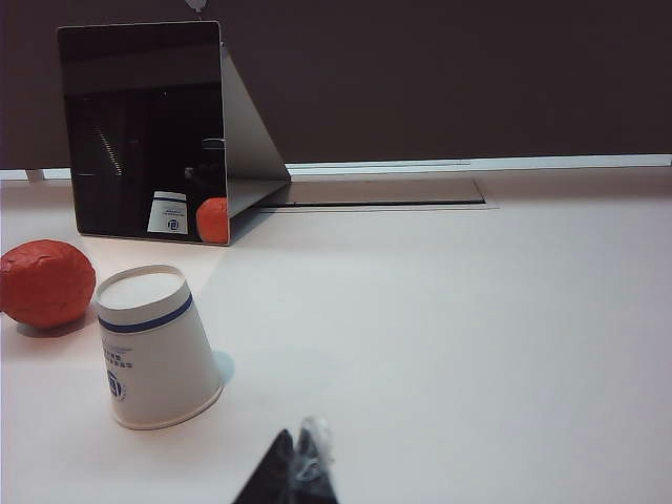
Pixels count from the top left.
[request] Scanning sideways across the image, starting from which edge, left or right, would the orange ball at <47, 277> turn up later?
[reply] right
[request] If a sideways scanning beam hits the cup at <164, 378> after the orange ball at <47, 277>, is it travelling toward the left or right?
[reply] right
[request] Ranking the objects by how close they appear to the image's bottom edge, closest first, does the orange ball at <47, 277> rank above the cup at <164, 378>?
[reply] no
